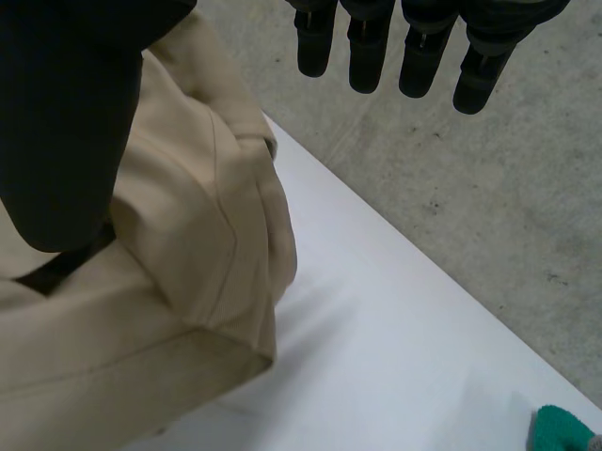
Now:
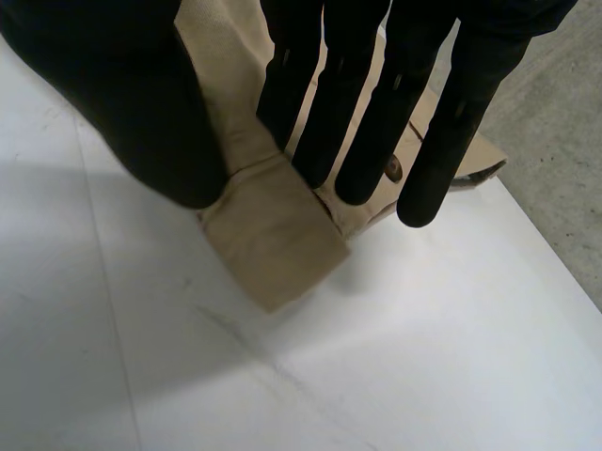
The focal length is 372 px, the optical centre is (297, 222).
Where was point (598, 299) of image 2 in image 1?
[444, 266]
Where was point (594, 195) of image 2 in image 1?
[421, 196]
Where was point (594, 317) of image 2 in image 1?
[440, 283]
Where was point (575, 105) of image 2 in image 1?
[392, 135]
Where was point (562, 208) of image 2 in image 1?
[406, 208]
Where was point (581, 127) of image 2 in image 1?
[400, 149]
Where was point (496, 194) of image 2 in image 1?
[359, 214]
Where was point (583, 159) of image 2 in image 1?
[408, 171]
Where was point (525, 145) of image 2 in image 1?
[370, 168]
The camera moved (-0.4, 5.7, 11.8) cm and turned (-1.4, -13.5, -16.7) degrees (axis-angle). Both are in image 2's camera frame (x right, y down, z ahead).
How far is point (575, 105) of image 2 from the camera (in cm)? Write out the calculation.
In image 1: (392, 135)
Lens distortion: small
Without the rotation = (392, 135) rotated by (1.4, 13.5, 16.7) degrees = (519, 164)
Parallax in y = 164 − 105 = 59 px
Pixels from centre = 164 − 222 = -58 px
Depth = (focal length × move down − pixels from centre × move ahead) / parallax = (372 × 5.7 − (-58) × 11.8) / 59 = (2120.4 − (-684.4)) / 59 = 2804.8 / 59 = 47.5 cm
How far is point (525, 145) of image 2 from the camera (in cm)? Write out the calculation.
In image 1: (370, 168)
Lens distortion: small
Without the rotation = (370, 168) rotated by (1.4, 13.5, 16.7) degrees = (482, 193)
Parallax in y = 193 − 145 = 48 px
Pixels from centre = 193 − 222 = -29 px
Depth = (focal length × move down − pixels from centre × move ahead) / parallax = (372 × 5.7 − (-29) × 11.8) / 48 = (2120.4 − (-342.2)) / 48 = 2462.6 / 48 = 51.3 cm
